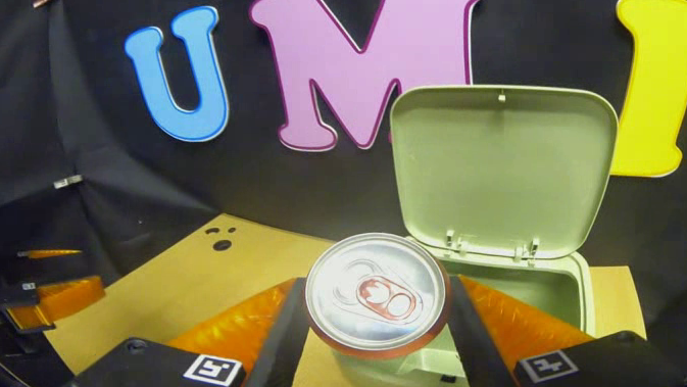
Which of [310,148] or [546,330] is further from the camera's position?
[310,148]

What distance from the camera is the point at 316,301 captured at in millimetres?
132

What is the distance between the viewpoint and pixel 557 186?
0.225 meters

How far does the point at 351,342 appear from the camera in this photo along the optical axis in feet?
0.398

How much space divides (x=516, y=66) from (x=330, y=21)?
0.247 metres

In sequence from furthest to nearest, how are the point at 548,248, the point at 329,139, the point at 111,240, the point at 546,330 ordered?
1. the point at 111,240
2. the point at 329,139
3. the point at 548,248
4. the point at 546,330

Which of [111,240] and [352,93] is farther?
[111,240]

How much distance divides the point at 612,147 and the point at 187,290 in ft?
2.410

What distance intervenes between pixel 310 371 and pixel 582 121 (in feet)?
1.613

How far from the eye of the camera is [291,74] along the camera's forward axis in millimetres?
451

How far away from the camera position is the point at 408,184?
29.3 cm

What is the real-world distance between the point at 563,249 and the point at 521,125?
0.149 meters

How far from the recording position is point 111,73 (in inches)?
23.04

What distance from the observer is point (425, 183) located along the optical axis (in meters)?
0.285

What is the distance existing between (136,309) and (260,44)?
2.057ft

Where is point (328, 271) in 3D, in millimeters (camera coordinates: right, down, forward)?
(-7, 38, 138)

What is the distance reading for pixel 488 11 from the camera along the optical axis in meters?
0.289

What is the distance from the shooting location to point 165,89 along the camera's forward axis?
560 millimetres

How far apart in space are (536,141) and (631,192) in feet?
1.018

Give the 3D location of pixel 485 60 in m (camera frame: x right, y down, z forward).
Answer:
(0.166, -0.173, 0.330)

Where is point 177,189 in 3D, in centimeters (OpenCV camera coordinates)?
(-48.0, 0.2, 86.4)

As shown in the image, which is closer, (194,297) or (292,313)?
(292,313)

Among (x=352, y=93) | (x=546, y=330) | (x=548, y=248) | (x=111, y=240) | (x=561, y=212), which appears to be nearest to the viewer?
(x=546, y=330)
